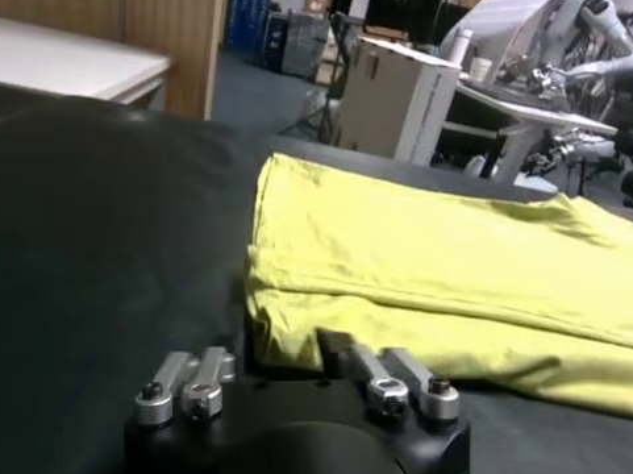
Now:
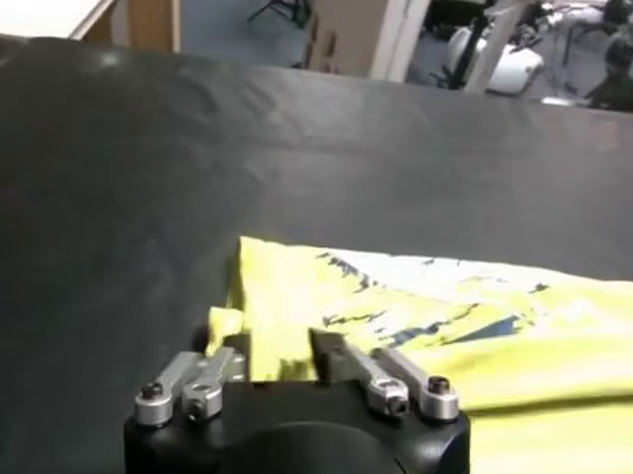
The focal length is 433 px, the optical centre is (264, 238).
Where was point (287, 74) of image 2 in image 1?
[307, 145]
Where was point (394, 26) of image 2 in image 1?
[413, 135]
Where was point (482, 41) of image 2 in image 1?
[496, 168]
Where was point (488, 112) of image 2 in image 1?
[511, 196]
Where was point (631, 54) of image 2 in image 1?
out of view
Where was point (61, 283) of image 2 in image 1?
[29, 287]
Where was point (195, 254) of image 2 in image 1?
[187, 279]
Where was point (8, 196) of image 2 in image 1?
[0, 206]
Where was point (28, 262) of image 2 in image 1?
out of view
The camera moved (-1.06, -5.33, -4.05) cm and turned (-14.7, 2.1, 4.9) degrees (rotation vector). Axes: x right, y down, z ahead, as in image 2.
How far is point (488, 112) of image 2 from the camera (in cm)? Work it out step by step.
In image 1: (511, 196)
Lens distortion: small
With the camera's turn undone = (511, 196) rotated by (14.7, -2.1, -4.9) degrees = (496, 59)
Parallax in y = 59 − 112 = -53 px
Pixels from centre = 59 − 238 = -179 px
Depth = (focal length × move down − pixels from centre × move ahead) / parallax = (433 × (-5.33) − (-179) × (-4.05)) / (-53) = (-2307.89 − 724.95) / (-53) = -3032.84 / (-53) = 57.2 cm
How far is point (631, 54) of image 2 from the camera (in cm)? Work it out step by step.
In image 1: out of view, so can't triangulate
Depth by eye ≈ 175.6 cm
